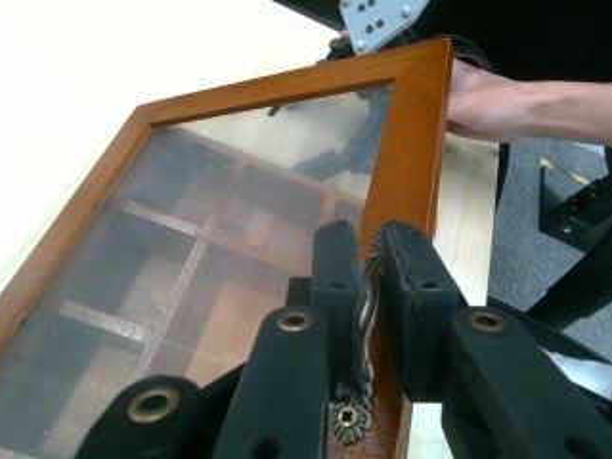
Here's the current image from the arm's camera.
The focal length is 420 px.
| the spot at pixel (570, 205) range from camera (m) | 1.457 |
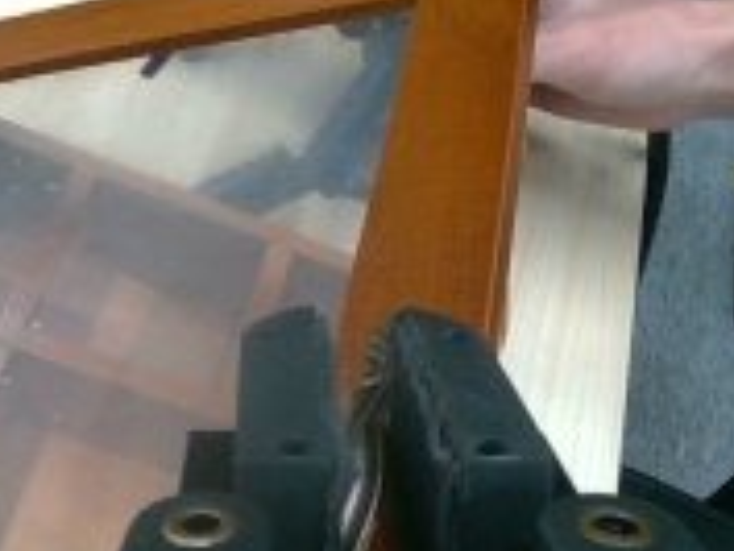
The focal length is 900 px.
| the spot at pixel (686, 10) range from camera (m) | 0.340 |
